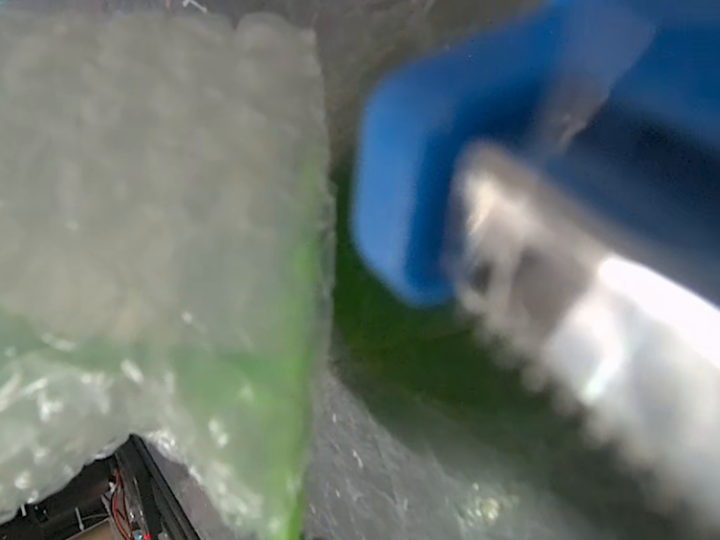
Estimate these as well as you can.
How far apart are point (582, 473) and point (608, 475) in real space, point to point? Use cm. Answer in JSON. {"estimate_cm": 0.4}
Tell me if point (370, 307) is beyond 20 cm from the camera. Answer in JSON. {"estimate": false}
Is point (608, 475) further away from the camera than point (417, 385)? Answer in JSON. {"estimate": false}
